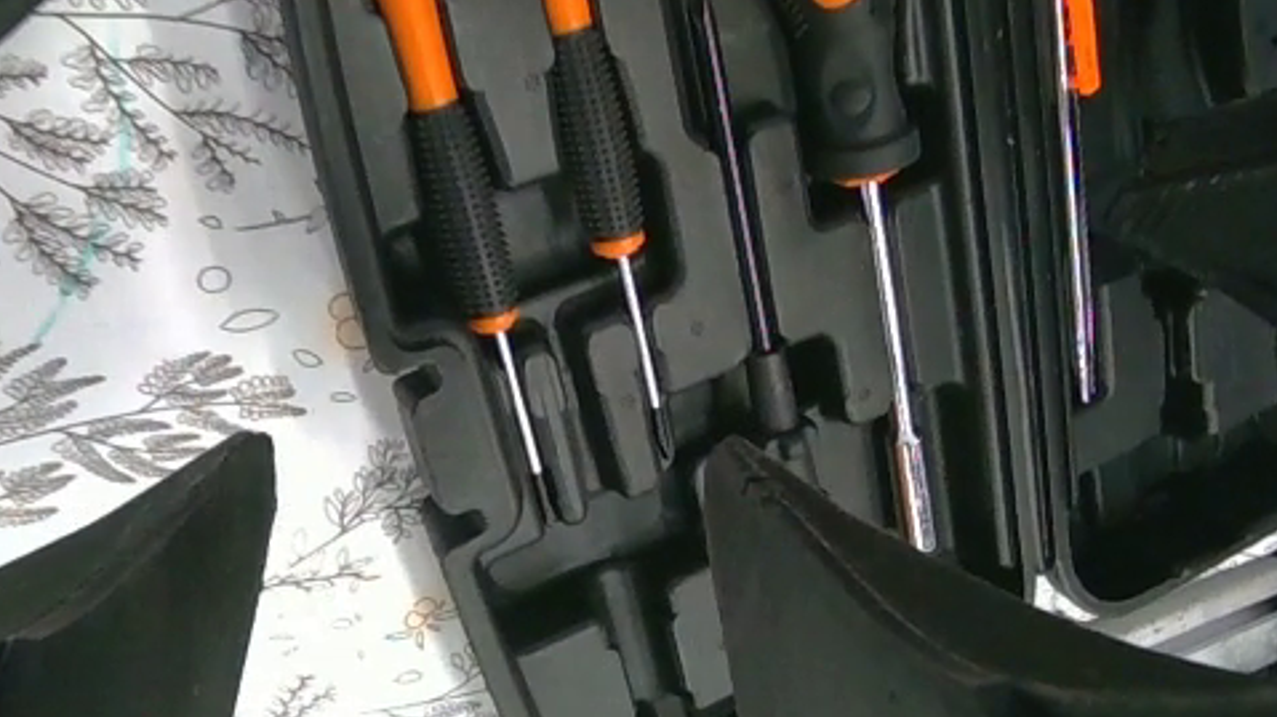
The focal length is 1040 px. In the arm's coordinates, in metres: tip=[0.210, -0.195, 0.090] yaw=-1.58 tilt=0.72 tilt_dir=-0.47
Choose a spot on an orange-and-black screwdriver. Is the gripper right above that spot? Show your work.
Orange-and-black screwdriver: at (459, 206)
Spot straight below the gripper: (390, 362)
Gap right in the picture ≈ 0.016 m
Gap up in the picture ≈ 0.027 m
Picture right, in the arm's axes = (cos(yaw), sin(yaw)) = (cos(-1.58), sin(-1.58)) = (-0.009, -1.000)
Picture up, in the arm's axes = (-sin(yaw), cos(yaw)) = (1.000, -0.009)
Move = gap right × picture right + gap up × picture up = 0.016 × (-0.009, -1.000) + 0.027 × (1.000, -0.009) = (0.027, -0.016) m
New position = tip + move = (0.210, -0.195) + (0.027, -0.016) = (0.237, -0.211) m
Distance to move = √(0.027² + (-0.016)²) = 0.031 m
Lined up (within 0.02 m)? 0.031 ≥ 0.02, so no
